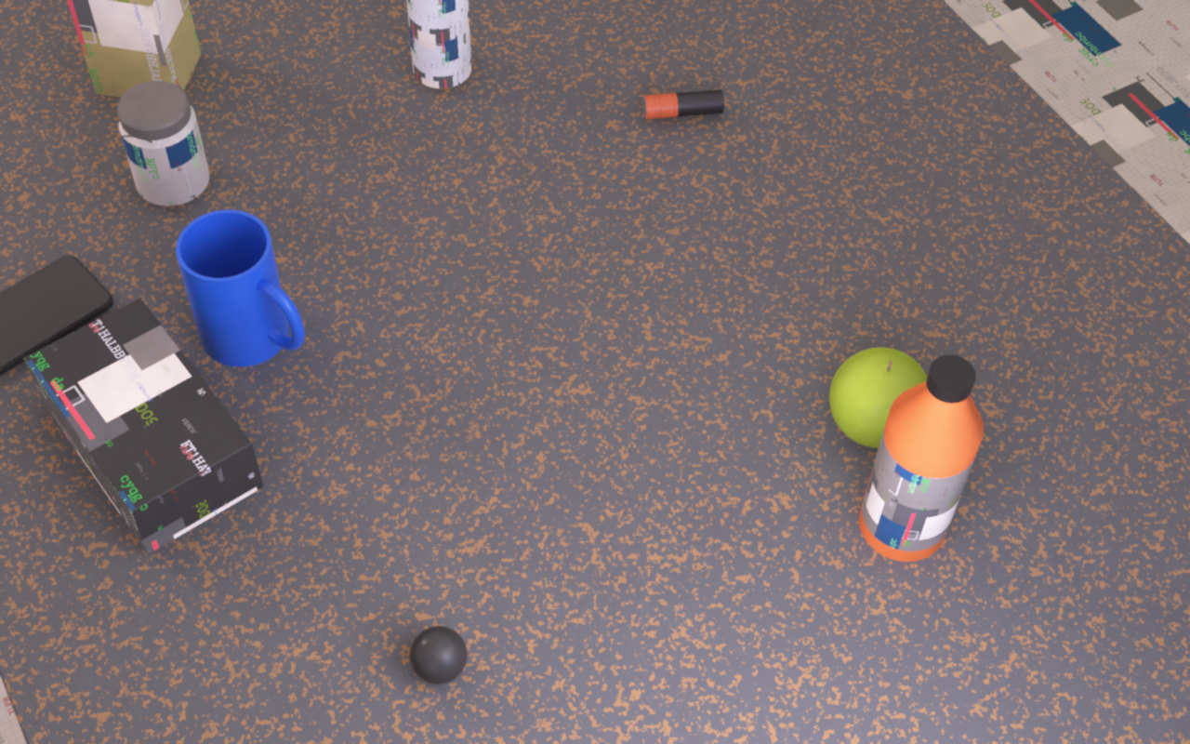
How far does the spot at (1093,638) lie from the point of view of this shot?
Answer: About 1.17 m.
How far is the spot at (152,383) from where the picture was taken?
Answer: I'd estimate 1.21 m.
Which is farther out, the jar at (163,143) or the ball at (438,655)?
Answer: That's the jar.
distance from camera to the mug at (242,301)?
Answer: About 1.24 m from the camera.
How far from the camera would you say the box at (145,424) is?
Answer: Roughly 1.19 m from the viewpoint.
Tell me the distance between the box at (145,424) and the jar at (163,143).
Answer: About 0.26 m, straight-line.
Guess how far the spot at (541,554) is from the lens.
Answer: Approximately 1.20 m.
i need the depth for the spot at (455,663)
Answer: About 1.12 m from the camera.
